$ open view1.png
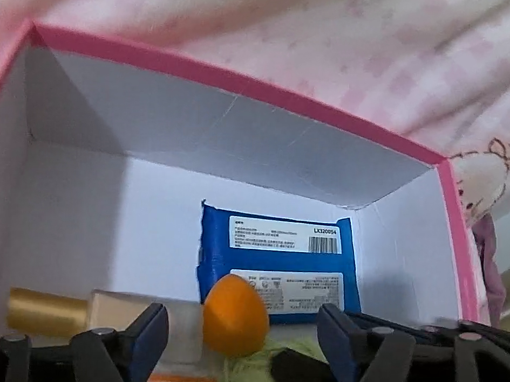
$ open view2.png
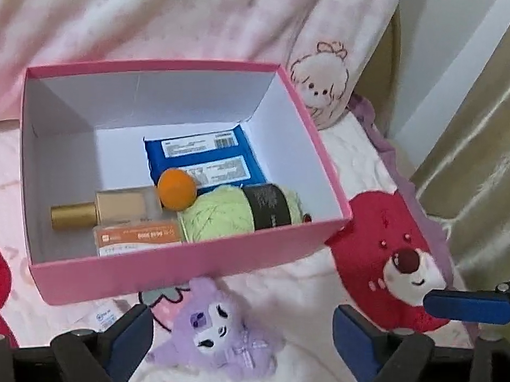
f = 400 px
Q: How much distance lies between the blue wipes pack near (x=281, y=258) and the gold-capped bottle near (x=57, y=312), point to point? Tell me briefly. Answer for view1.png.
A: Best guess: 6.1 inches.
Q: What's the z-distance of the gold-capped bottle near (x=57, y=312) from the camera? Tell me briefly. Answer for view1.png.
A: Looks like 7.8 inches.
